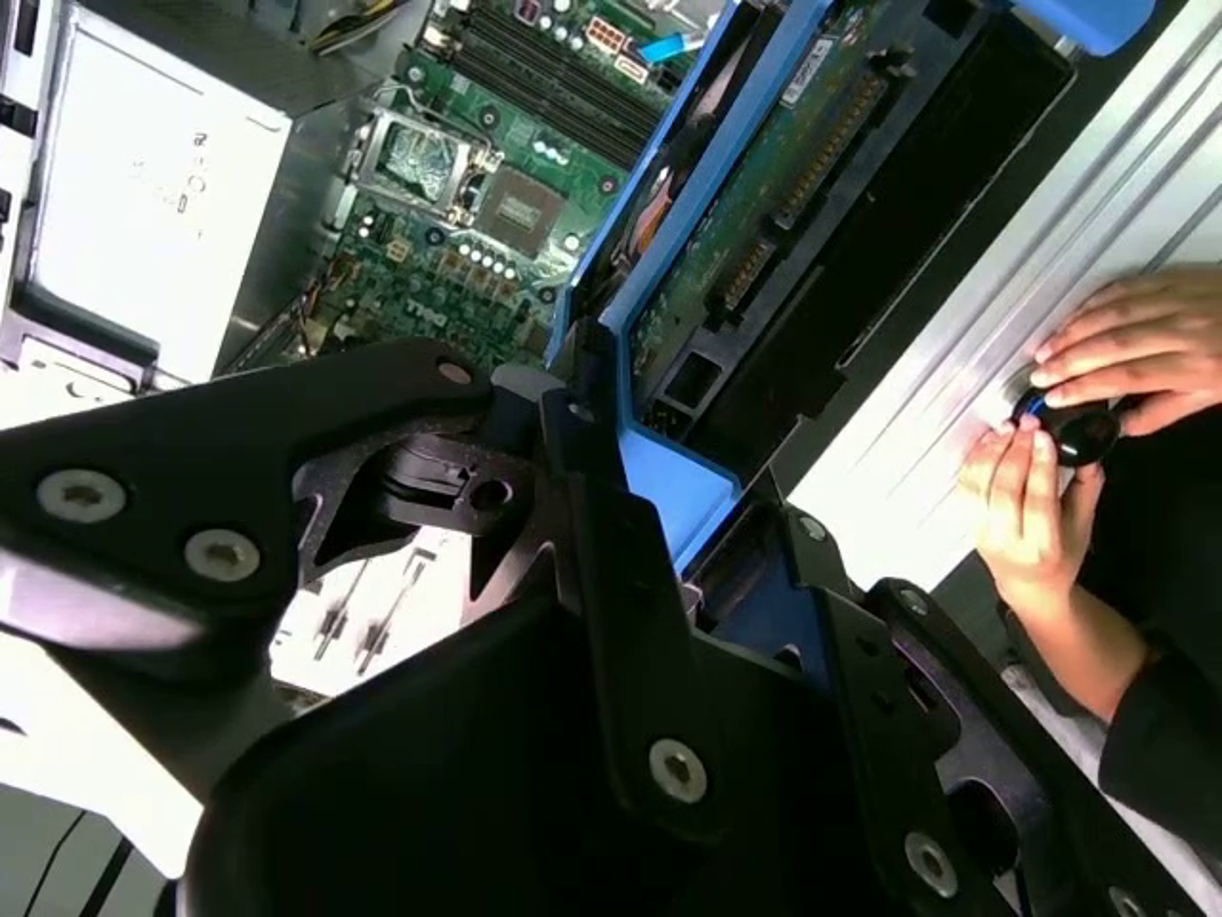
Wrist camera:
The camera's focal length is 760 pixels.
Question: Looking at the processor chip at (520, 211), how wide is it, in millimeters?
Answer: 41 millimeters

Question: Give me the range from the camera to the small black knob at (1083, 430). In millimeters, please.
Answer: 489 millimeters

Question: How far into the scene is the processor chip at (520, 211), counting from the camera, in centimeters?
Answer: 43 centimeters

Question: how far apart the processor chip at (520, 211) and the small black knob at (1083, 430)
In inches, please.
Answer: 15 inches

